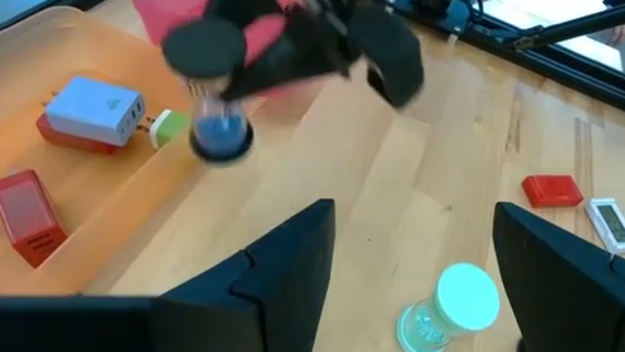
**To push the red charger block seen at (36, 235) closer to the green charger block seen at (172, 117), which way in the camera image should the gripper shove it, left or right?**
right

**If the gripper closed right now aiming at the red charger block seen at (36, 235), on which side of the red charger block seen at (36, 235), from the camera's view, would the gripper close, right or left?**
right

